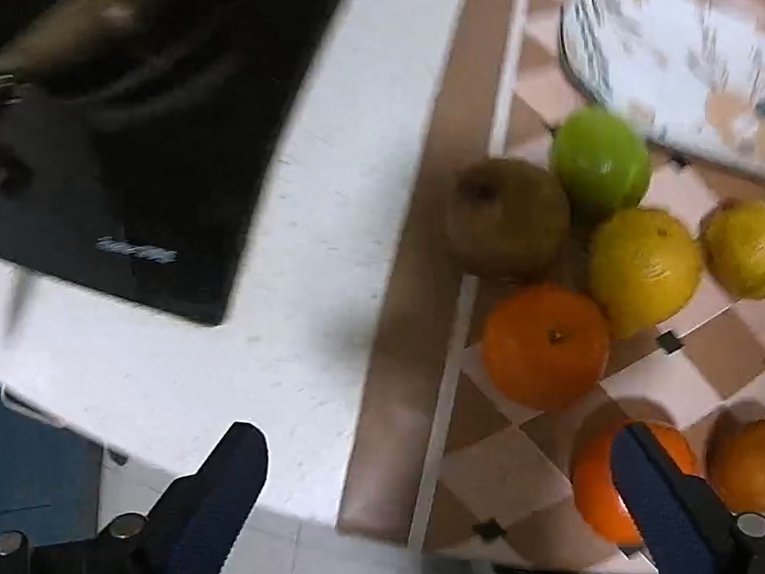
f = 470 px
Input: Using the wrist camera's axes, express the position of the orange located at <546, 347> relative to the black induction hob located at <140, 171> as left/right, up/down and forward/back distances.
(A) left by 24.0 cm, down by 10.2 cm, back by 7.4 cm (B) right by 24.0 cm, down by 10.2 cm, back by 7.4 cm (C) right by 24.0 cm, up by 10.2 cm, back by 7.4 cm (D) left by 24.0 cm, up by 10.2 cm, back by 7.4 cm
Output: B
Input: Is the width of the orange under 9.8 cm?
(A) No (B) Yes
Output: B
